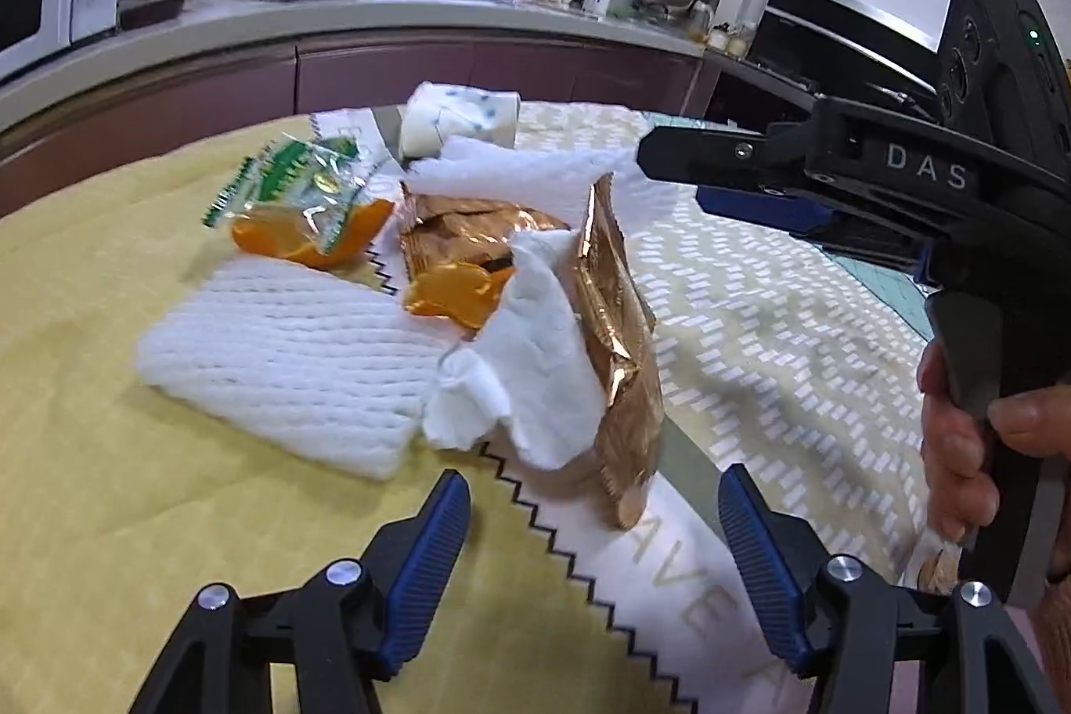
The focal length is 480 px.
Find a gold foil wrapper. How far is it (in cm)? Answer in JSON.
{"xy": [617, 321], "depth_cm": 12.8}
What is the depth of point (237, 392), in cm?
12.1
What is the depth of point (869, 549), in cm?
15.7
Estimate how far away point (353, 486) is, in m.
0.124
